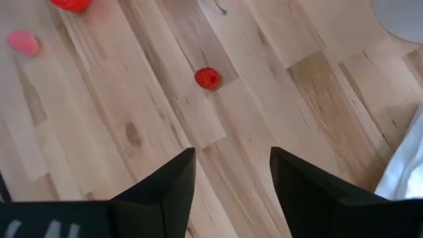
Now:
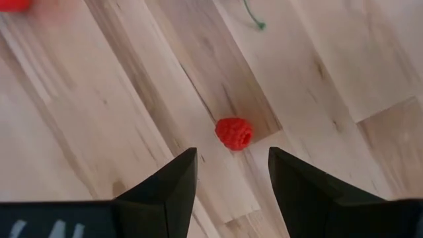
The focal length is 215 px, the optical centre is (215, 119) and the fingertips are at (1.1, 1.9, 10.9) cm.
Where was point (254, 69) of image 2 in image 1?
[221, 39]
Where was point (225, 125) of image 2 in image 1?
[200, 73]
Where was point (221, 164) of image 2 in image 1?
[199, 103]
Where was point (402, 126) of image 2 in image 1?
[314, 69]
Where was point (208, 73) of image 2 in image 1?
[192, 44]
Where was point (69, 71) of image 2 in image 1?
[105, 48]
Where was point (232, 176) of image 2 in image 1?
[207, 112]
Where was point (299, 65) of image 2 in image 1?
[248, 35]
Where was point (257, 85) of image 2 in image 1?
[223, 50]
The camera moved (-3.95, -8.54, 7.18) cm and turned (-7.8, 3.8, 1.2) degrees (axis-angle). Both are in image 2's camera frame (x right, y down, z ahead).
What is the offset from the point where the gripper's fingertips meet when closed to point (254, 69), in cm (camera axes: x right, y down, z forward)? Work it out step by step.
Same point in image 1: (221, 39)
Lens distortion: small
With the camera's turn undone = (221, 39) rotated by (7.8, -3.8, -1.2) degrees = (205, 4)
Disparity in y = 4 - 69 = -65 px
Pixels from centre = 4 - 119 = -115 px
Depth = (focal length · move down - pixels from centre · move ahead) / disparity = (215 · (-8.54) - (-115) · 7.18) / (-65) = (-1836.1 - (-825.7)) / (-65) = -1010.4 / (-65) = 15.5 cm
Right of the camera = (x - centre x) · depth / focal length = (254 - 215) · 15.5 / 215 = 2.8 cm
Down from the camera = (y - centre y) · depth / focal length = (69 - 119) · 15.5 / 215 = -3.6 cm
Offset = (right, down, depth) - fingertips = (2.8, -3.6, 15.5) - (1.1, 1.9, 10.9) = (1.7, -5.5, 4.6) cm
If I closed now, would that point be between the fingertips? no
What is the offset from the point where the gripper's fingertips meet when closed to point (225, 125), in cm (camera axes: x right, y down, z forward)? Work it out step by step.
Same point in image 1: (200, 73)
Lens distortion: small
With the camera's turn undone = (200, 73) rotated by (7.8, -3.8, -1.2) degrees = (183, 41)
Disparity in y = 41 - 125 = -84 px
Pixels from centre = 41 - 119 = -78 px
Depth = (focal length · move down - pixels from centre · move ahead) / disparity = (215 · (-8.54) - (-78) · 7.18) / (-84) = (-1836.1 - (-560.04)) / (-84) = -1276.06 / (-84) = 15.2 cm
Right of the camera = (x - centre x) · depth / focal length = (225 - 215) · 15.2 / 215 = 0.7 cm
Down from the camera = (y - centre y) · depth / focal length = (125 - 119) · 15.2 / 215 = 0.4 cm
Offset = (right, down, depth) - fingertips = (0.7, 0.4, 15.2) - (1.1, 1.9, 10.9) = (-0.4, -1.5, 4.3) cm
If I closed now, would that point be between the fingertips? no
